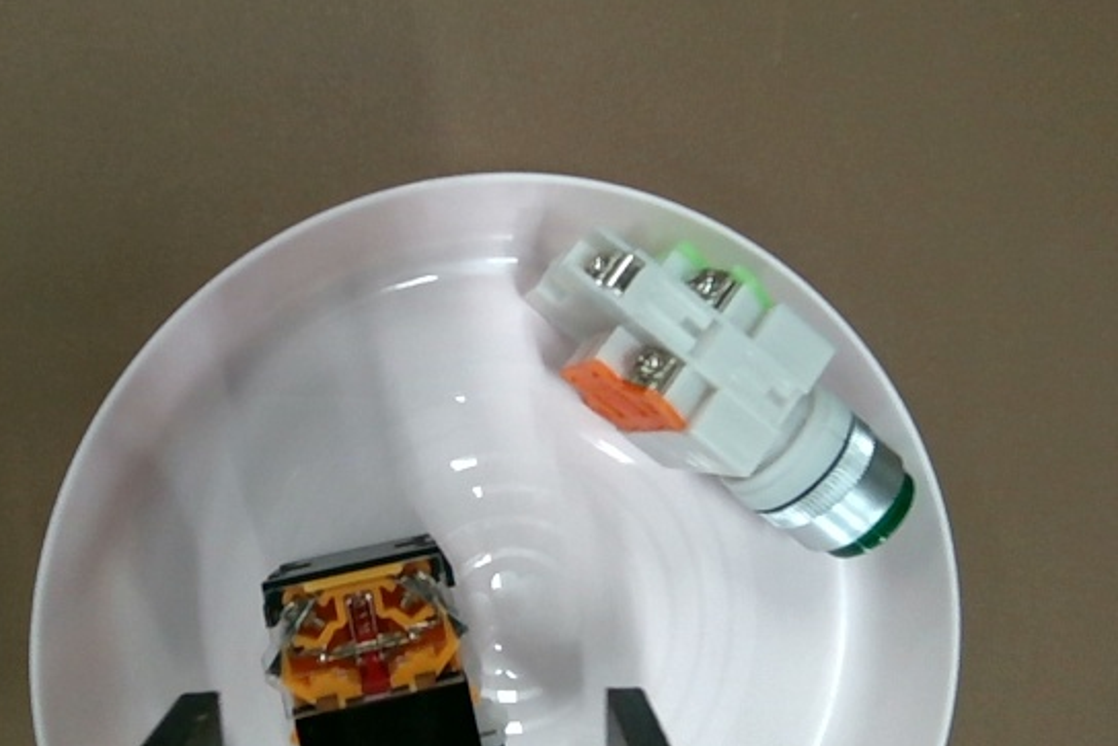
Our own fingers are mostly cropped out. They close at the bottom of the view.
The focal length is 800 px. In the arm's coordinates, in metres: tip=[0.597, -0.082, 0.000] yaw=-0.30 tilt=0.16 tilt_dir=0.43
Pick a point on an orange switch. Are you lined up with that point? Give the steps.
Orange switch: pixel (379, 673)
Where the gripper would land: (413, 716)
Error right in the image: about -0.008 m
Error up in the image: about 0.015 m
Image right, in the arm's axes = (cos(yaw), sin(yaw)) = (cos(-0.30), sin(-0.30)) = (0.955, -0.296)
Image up, in the arm's axes = (-sin(yaw), cos(yaw)) = (0.296, 0.955)
Move = error right * image right + error up * image up = -0.008 * (0.955, -0.296) + 0.015 * (0.296, 0.955) = (-0.003, 0.017) m
New position = tip + move = (0.597, -0.082) + (-0.003, 0.017) = (0.594, -0.065) m
Length of the move = sqrt((-0.003)^2 + 0.017^2) = 0.017 m
Lined up (within 0.02 m)? 0.017 < 0.02, so yes
